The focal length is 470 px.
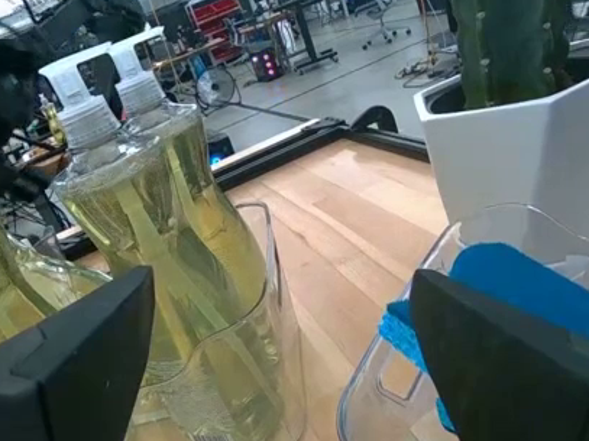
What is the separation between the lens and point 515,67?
0.973 feet

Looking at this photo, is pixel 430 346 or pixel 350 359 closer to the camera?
pixel 430 346

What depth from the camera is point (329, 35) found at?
15.302ft

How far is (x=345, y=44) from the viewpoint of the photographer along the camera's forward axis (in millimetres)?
4975

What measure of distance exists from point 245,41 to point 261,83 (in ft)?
1.463

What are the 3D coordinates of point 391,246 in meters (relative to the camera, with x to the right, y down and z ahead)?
(0.082, 0.022, 0.419)

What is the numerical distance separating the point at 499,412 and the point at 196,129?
220 mm

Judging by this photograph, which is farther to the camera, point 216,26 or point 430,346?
point 216,26

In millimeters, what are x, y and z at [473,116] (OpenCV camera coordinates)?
(108, -63, 300)

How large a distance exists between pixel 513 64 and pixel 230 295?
217 mm

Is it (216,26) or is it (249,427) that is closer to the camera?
(249,427)

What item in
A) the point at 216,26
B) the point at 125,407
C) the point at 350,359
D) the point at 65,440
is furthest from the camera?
the point at 216,26

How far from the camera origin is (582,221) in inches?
12.49

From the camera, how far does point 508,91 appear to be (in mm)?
304

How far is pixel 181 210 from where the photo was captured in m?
0.250

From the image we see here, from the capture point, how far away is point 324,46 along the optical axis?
4.684 m

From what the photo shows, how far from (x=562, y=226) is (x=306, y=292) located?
7.40 inches

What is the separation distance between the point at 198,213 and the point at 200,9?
4.473 metres

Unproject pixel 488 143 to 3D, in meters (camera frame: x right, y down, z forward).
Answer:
(0.119, -0.048, 0.308)

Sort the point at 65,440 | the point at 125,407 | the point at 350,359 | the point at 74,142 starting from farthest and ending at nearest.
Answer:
the point at 350,359, the point at 74,142, the point at 125,407, the point at 65,440

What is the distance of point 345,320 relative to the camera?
0.355m

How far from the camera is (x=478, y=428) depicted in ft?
0.284

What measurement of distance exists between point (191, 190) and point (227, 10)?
449.9 centimetres
